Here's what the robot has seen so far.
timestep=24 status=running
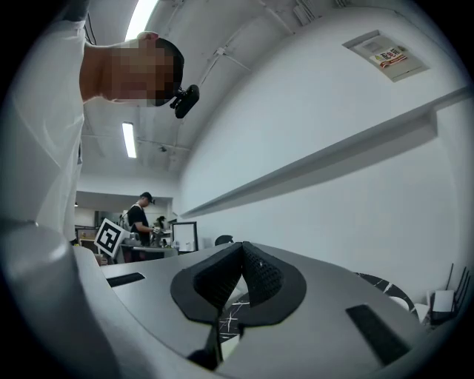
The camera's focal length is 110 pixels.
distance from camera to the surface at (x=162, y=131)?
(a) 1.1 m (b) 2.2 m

b

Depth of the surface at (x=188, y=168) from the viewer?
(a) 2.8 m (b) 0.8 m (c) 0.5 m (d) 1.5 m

a

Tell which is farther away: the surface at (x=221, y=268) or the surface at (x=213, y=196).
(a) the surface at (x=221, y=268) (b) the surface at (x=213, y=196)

b

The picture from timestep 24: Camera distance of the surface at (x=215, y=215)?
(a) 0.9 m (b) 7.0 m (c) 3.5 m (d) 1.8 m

d

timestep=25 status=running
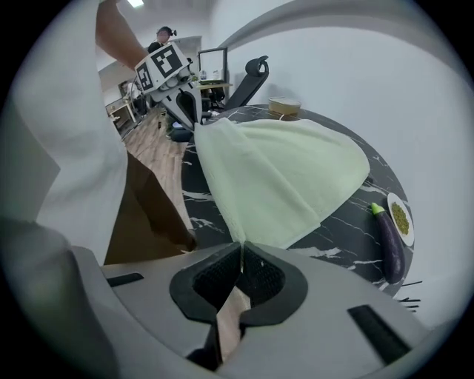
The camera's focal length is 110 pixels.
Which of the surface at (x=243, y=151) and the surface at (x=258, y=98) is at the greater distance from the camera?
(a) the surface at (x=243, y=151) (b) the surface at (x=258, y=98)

b

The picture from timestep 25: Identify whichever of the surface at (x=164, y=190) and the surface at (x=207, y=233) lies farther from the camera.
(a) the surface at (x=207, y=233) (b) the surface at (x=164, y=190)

b

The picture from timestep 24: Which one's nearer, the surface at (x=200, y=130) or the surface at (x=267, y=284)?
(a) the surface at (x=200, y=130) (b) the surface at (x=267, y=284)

b

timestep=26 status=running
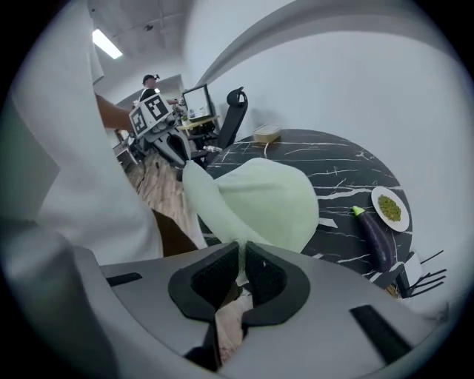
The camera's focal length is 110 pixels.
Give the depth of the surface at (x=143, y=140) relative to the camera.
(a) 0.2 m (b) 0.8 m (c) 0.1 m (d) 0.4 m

a

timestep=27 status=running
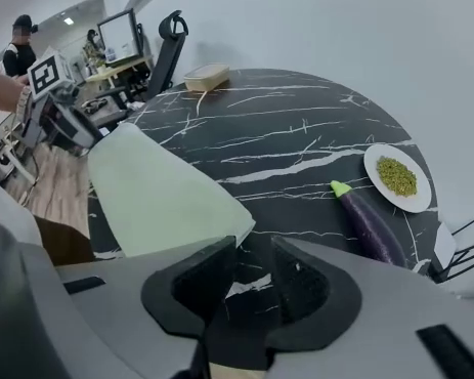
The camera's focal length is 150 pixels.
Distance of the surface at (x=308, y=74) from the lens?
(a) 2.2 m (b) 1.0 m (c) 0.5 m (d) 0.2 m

c

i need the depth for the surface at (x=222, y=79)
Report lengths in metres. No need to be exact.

0.4 m

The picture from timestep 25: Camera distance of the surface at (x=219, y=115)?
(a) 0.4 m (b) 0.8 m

a

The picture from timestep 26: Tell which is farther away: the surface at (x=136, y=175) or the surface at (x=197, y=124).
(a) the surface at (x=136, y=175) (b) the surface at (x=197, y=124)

a

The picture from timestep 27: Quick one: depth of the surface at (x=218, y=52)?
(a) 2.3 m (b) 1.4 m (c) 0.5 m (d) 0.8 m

d

